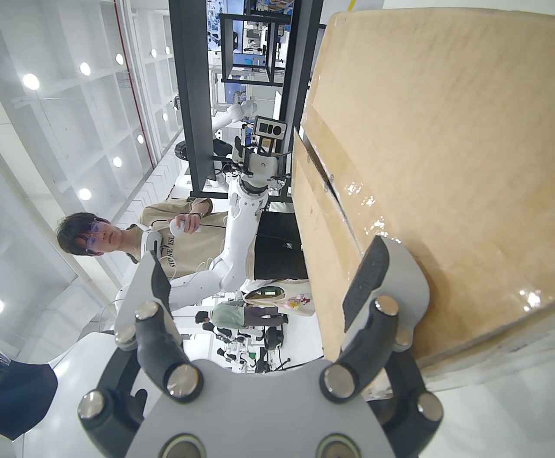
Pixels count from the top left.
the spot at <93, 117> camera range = 3288 millimetres
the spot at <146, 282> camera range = 89 millimetres
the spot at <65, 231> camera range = 777 millimetres
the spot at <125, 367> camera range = 67 millimetres
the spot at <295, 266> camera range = 897 millimetres
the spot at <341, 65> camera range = 172 millimetres
